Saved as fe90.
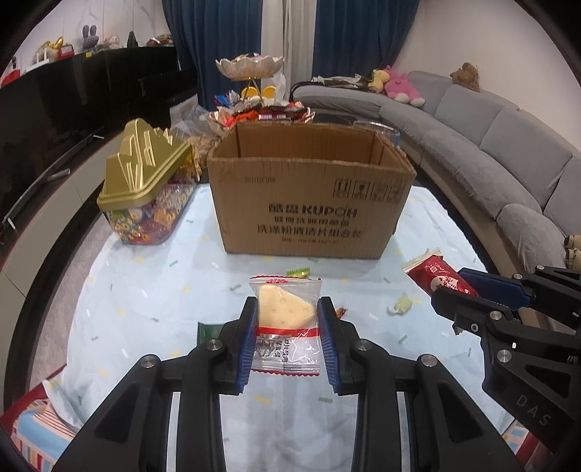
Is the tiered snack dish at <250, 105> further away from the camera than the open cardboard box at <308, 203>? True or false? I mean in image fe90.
true

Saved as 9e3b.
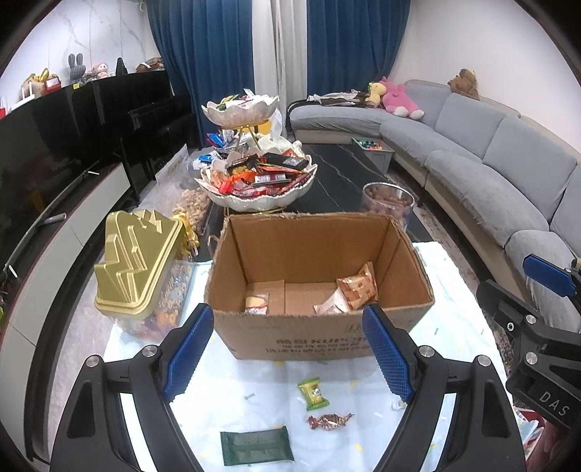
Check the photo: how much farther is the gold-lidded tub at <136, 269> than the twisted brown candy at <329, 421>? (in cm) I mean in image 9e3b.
5.6 centimeters

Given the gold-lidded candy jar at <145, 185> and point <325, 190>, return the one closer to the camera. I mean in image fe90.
point <325, 190>

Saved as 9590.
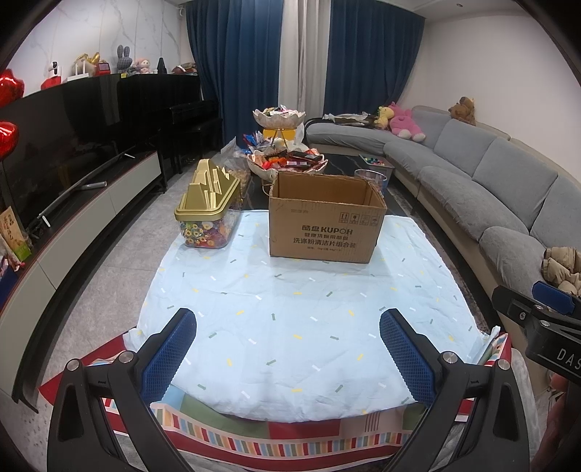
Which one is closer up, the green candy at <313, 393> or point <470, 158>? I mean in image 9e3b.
the green candy at <313, 393>

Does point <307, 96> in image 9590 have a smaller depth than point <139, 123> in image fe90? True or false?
false

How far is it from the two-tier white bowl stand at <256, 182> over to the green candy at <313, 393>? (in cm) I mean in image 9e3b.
39.7 centimeters

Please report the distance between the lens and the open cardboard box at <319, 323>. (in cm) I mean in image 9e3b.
19.5 centimeters

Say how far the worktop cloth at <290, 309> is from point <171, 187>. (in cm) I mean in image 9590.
184.7 centimeters

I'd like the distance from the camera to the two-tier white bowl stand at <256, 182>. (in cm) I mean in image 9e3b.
45.0 centimeters

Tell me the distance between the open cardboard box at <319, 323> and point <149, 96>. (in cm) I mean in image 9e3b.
254.6 centimeters

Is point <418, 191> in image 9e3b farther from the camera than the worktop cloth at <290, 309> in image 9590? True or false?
true

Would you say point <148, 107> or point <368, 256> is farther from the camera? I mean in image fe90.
point <148, 107>

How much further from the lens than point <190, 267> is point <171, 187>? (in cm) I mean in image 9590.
130.7 centimeters

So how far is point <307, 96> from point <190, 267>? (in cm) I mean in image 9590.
265.2 centimeters

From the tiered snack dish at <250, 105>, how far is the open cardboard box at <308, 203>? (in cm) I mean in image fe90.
53.2 centimeters

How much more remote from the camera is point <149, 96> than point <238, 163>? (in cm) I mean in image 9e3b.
102.0 centimeters

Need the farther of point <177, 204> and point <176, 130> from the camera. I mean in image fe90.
point <176, 130>

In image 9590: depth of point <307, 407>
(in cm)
25.7 centimeters

